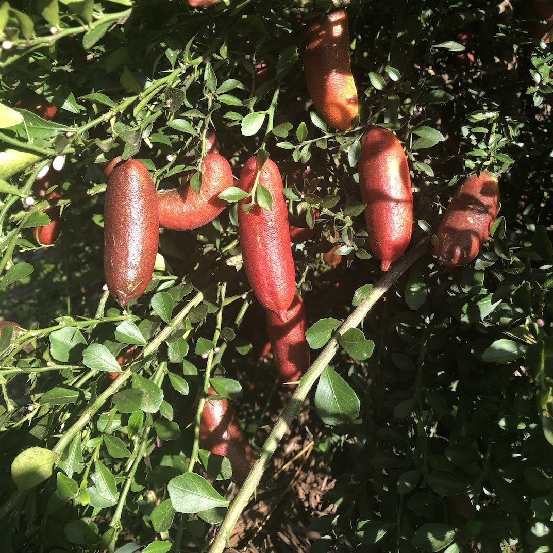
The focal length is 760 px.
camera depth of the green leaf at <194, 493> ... 32 centimeters.
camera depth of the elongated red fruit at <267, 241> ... 33 centimeters.
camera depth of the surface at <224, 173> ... 35 centimeters.
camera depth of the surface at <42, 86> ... 34 centimeters.
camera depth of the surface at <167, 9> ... 32 centimeters.
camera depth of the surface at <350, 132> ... 37 centimeters.
